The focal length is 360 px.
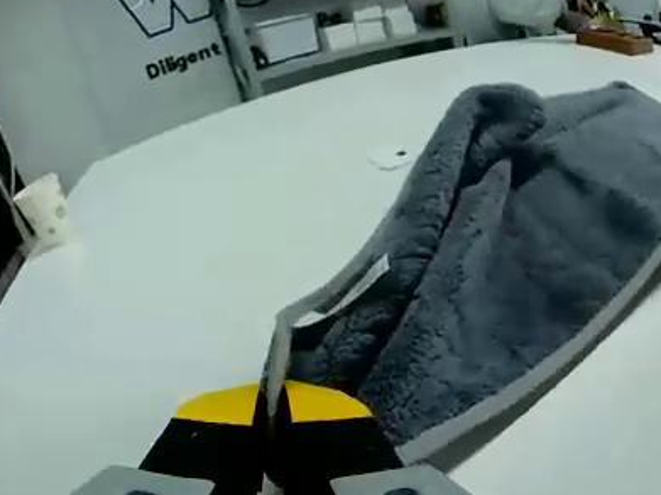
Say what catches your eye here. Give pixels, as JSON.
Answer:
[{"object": "grey towel", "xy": [563, 244]}]

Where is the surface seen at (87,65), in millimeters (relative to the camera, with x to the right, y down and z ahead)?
(-1529, -1189, 1697)

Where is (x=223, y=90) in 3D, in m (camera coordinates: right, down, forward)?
(-0.714, -1.097, 2.245)

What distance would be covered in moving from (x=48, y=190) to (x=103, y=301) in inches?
8.47

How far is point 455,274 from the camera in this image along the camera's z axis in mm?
173

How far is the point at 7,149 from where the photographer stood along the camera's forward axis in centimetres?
150.0

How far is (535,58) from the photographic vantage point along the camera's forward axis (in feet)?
2.379

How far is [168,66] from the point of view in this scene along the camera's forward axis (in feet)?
6.573

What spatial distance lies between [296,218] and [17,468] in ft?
0.950

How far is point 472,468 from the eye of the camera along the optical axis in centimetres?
11.8

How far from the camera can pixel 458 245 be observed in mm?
187

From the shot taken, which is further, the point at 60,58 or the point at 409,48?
the point at 409,48

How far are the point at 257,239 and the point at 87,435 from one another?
19.7cm

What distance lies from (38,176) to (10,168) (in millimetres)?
220

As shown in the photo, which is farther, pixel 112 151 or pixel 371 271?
pixel 112 151

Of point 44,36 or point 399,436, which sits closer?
point 399,436

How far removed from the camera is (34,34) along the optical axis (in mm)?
1373

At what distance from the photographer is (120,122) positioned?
6.579 feet
